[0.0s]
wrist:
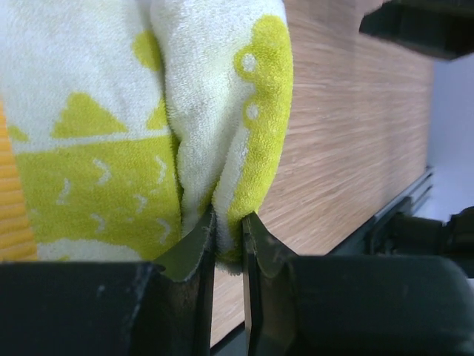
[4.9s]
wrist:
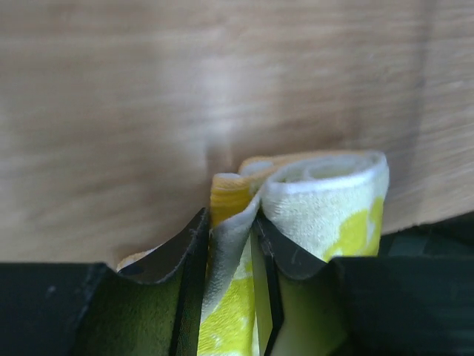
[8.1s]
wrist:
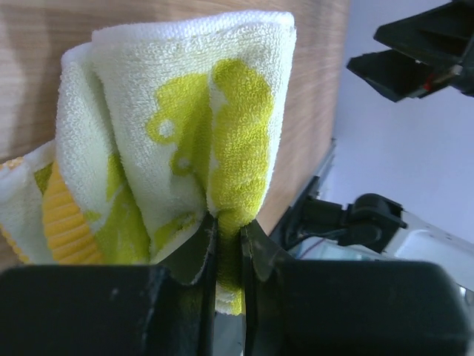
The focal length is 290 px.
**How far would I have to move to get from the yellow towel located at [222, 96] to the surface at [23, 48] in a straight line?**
approx. 6.7 cm

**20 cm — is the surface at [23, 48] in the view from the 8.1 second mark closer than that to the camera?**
yes

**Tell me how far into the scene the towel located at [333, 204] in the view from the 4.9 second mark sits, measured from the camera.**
approx. 12.3 cm

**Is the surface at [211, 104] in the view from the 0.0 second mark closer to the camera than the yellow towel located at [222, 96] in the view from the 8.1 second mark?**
no

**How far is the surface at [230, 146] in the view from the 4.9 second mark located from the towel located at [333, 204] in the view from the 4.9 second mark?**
approx. 5.7 cm

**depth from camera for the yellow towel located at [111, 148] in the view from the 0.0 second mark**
approx. 12.1 cm

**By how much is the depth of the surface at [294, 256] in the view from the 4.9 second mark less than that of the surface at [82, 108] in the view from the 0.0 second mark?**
2.8 cm

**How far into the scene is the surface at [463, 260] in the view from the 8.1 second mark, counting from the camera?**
approx. 39.1 cm

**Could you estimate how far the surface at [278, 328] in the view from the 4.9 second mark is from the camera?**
approx. 6.7 cm

